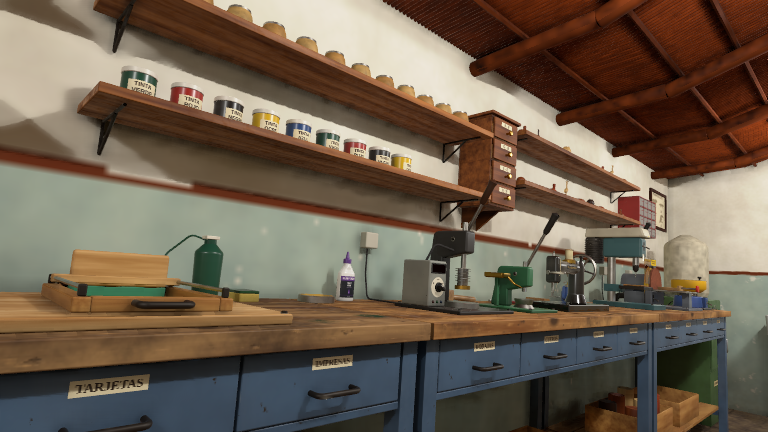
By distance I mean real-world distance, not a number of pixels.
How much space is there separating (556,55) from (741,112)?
1.743 meters

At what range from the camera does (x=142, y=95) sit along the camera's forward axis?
3.407ft

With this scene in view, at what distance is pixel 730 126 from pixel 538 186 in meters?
1.746

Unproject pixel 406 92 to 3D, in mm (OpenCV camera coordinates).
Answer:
(88, -482, 1773)

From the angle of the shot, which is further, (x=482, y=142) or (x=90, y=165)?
(x=482, y=142)

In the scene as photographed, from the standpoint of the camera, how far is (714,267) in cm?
425.2

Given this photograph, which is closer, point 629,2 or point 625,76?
point 629,2

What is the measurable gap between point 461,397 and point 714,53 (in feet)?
7.253

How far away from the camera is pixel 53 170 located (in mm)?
1115

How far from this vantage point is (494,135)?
6.952ft

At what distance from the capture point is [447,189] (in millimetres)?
1818

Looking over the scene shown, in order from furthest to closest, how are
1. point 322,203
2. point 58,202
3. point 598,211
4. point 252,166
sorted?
1. point 598,211
2. point 322,203
3. point 252,166
4. point 58,202

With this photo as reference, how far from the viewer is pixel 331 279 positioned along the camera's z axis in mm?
1678

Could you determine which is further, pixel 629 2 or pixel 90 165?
pixel 629 2

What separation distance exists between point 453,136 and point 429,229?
432 mm

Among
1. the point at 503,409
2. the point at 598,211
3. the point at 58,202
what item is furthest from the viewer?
the point at 598,211

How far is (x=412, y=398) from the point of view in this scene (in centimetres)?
105.9

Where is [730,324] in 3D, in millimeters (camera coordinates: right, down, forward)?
(3134, 981, 4109)

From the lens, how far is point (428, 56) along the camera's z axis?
2114 millimetres

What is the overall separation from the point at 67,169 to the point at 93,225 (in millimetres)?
151

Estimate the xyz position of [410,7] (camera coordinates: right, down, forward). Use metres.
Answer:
(0.115, -0.903, 1.968)

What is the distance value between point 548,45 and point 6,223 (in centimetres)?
205.4

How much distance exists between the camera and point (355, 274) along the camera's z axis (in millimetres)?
1758
